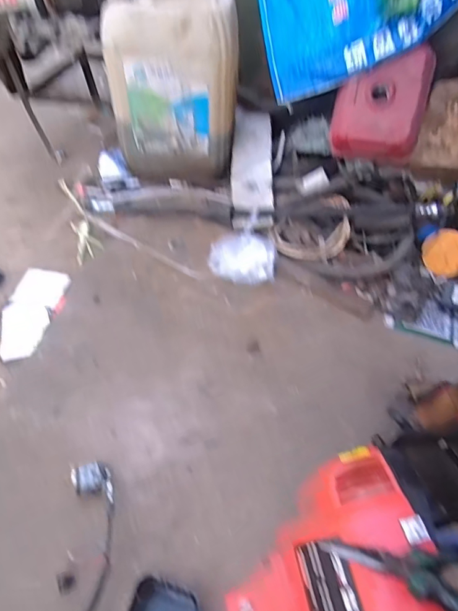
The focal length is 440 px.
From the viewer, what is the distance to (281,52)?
102.1cm

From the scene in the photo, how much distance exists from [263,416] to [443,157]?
2.273 ft

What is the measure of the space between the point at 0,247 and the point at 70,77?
0.82 m

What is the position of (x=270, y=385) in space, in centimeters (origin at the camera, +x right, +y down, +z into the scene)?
(7.8, 15.0, 82.8)

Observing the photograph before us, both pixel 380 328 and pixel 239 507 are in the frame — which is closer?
pixel 239 507

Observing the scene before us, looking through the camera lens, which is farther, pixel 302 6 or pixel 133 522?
pixel 302 6

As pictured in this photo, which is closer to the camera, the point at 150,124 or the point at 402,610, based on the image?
the point at 402,610

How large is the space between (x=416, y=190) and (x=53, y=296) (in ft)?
2.95

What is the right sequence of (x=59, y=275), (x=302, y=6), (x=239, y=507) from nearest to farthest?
1. (x=239, y=507)
2. (x=302, y=6)
3. (x=59, y=275)

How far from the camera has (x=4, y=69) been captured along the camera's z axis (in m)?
1.30

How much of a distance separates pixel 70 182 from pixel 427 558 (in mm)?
1321

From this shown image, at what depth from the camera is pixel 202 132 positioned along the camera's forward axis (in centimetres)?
104.8

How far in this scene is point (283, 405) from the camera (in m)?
0.81

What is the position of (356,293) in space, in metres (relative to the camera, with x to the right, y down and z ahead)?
(0.286, -0.027, 0.989)

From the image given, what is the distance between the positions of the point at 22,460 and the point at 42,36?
105.6 centimetres

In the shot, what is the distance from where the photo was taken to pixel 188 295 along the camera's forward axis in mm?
942

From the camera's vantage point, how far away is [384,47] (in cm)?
95.2

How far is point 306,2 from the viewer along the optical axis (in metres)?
0.97

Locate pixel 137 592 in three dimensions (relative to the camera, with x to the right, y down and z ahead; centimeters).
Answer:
(-12.4, 38.7, 59.2)

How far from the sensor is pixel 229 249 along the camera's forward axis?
931mm

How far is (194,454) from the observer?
2.432 feet

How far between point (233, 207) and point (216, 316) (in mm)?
270

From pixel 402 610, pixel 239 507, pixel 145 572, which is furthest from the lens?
pixel 239 507
